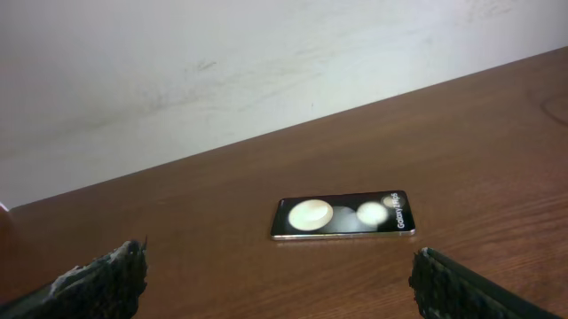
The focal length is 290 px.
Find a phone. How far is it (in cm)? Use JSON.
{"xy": [366, 213], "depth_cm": 34.0}
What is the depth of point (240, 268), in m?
0.326
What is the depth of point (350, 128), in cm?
56.1
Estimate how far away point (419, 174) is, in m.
0.390
